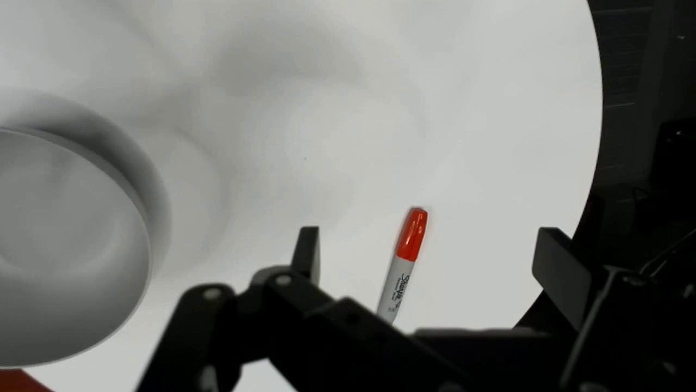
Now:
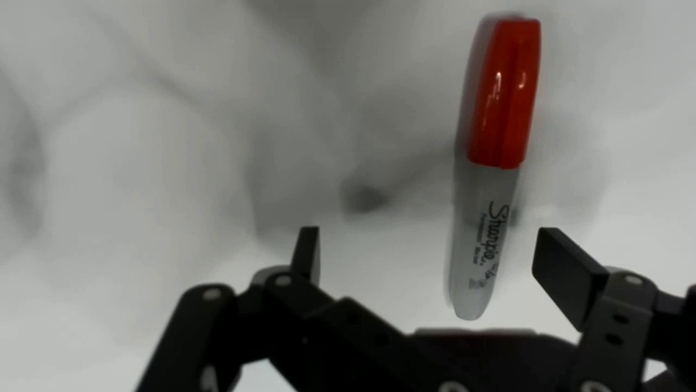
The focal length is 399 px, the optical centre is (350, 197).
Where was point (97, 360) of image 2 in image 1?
hidden
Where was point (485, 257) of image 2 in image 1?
[396, 297]
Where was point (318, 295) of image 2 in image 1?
on the gripper
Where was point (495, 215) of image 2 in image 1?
[403, 279]
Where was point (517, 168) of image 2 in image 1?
[414, 262]
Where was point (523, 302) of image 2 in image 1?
[406, 325]
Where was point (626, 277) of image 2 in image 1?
on the gripper
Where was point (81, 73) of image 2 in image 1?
[261, 197]
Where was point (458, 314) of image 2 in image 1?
hidden
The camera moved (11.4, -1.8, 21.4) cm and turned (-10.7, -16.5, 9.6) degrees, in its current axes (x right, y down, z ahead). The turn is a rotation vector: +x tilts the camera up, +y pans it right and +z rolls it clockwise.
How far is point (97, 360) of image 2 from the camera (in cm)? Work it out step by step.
Same point in image 1: hidden, so can't triangulate
Estimated depth ≈ 21.7 cm
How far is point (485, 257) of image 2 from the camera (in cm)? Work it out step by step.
Same point in image 1: (396, 297)
Lens distortion: small
Corrected for the turn = (396, 297) rotated by (10.7, 16.5, -9.6) degrees = (528, 206)
Shift in y = 206 - 257 = -51 px
Pixels from centre = 206 - 197 = 9 px
Depth = (focal length × move down - pixels from centre × move ahead) / shift = (399 × (-1.8) - 9 × 21.4) / (-51) = (-718.2 - 192.6) / (-51) = -910.8 / (-51) = 17.9 cm
